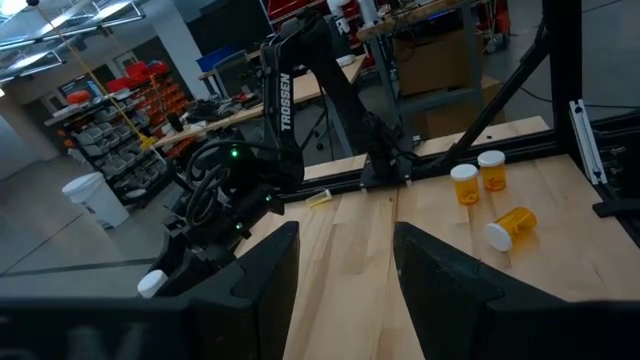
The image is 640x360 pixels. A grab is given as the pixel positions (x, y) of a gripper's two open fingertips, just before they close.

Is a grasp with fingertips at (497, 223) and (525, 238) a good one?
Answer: Yes

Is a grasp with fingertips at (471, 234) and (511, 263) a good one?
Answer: No

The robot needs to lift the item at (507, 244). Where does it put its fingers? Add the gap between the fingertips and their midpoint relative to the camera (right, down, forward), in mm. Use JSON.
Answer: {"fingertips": [[478, 229], [520, 257]], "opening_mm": 85, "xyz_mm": [278, 94, 506]}

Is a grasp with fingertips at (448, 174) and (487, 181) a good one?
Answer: No

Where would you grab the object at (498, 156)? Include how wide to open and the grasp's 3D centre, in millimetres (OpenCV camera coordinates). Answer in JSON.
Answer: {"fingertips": [[475, 172], [510, 172]], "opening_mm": 62, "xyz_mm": [327, -20, 618]}

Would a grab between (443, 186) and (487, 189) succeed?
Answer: Yes

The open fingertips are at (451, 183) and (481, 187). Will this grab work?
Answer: Yes

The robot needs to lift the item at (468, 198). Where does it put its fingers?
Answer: [[448, 188], [485, 182]]

